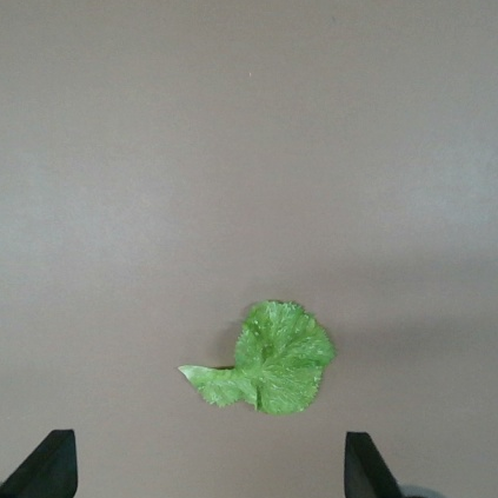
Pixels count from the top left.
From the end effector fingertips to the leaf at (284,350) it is 35.3 cm.
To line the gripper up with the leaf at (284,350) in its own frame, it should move 6.0 cm to the right and 4.1 cm down.
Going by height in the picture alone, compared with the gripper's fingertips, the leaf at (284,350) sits higher.
